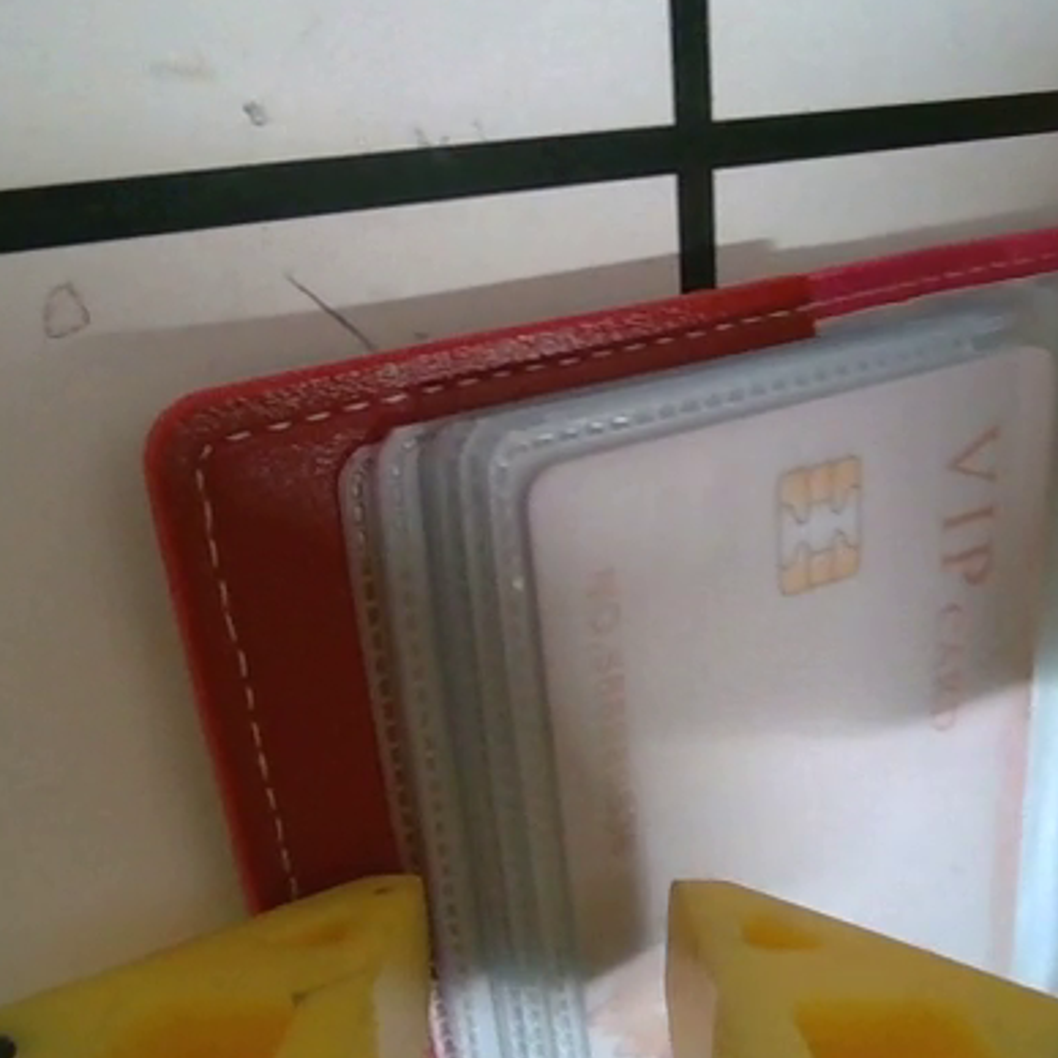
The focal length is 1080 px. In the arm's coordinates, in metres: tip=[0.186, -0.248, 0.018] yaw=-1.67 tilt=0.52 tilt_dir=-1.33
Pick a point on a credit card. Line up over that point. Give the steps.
Credit card: at (756, 696)
Where the gripper would land: (548, 928)
Gap right in the picture ≈ 0.020 m
Gap up in the picture ≈ 0.018 m
Picture right, in the arm's axes = (cos(yaw), sin(yaw)) = (cos(-1.67), sin(-1.67)) = (-0.099, -0.995)
Picture up, in the arm's axes = (-sin(yaw), cos(yaw)) = (0.995, -0.099)
Move = gap right × picture right + gap up × picture up = 0.020 × (-0.099, -0.995) + 0.018 × (0.995, -0.099) = (0.016, -0.022) m
Target = tip + move = (0.186, -0.248) + (0.016, -0.022) = (0.202, -0.270) m
Length of the move = √(0.016² + (-0.022)²) = 0.027 m
Already lined up (within 0.02 m)? 0.027 ≥ 0.02, so no
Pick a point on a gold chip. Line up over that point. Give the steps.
Gold chip: at (819, 527)
Where the gripper would land: (548, 928)
Gap right in the picture ≈ 0.026 m
Gap up in the picture ≈ 0.033 m
Picture right, in the arm's axes = (cos(yaw), sin(yaw)) = (cos(-1.67), sin(-1.67)) = (-0.099, -0.995)
Picture up, in the arm's axes = (-sin(yaw), cos(yaw)) = (0.995, -0.099)
Move = gap right × picture right + gap up × picture up = 0.026 × (-0.099, -0.995) + 0.033 × (0.995, -0.099) = (0.030, -0.029) m
Target = tip + move = (0.186, -0.248) + (0.030, -0.029) = (0.216, -0.277) m
Length of the move = √(0.030² + (-0.029)²) = 0.042 m
Already lined up (within 0.02 m)? 0.042 ≥ 0.02, so no
